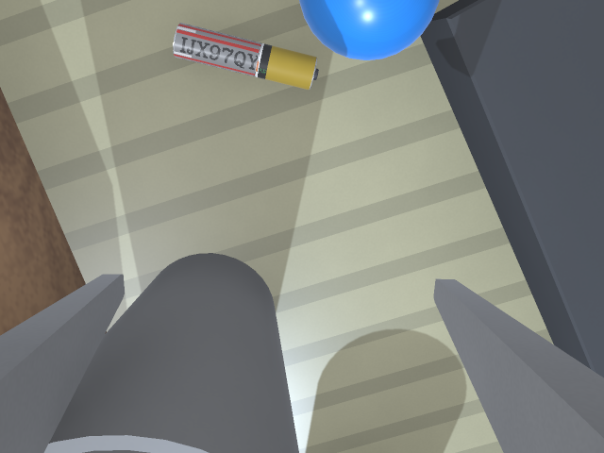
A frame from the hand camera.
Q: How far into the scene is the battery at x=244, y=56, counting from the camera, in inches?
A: Somewhere near 6.3in.
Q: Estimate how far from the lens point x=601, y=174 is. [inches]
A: Close to 5.9in.
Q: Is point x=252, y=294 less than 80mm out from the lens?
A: no
